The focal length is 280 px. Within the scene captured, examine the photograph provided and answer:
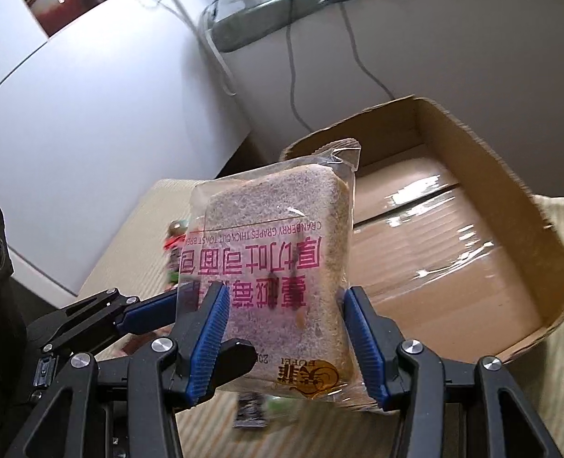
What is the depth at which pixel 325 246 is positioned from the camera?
113 millimetres

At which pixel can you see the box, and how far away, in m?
(457, 224), 0.216 m

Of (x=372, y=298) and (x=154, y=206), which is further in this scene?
(x=154, y=206)

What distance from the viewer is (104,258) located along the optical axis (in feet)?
1.489

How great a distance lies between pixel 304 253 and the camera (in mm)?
115

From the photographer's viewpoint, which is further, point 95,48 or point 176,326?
point 95,48

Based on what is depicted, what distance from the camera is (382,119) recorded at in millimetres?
274

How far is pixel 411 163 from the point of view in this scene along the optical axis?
278mm

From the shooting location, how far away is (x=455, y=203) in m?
0.228

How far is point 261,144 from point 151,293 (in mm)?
568

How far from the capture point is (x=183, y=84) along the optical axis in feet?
1.851

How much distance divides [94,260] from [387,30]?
2.263 feet

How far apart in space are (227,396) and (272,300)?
0.163m

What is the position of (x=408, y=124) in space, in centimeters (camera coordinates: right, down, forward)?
(14.1, -11.5, 27.7)

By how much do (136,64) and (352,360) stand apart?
62.8cm

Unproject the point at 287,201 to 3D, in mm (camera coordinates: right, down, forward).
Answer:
(3, -13, 129)

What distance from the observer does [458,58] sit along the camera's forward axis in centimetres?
34.7

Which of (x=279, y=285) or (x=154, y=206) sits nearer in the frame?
(x=279, y=285)
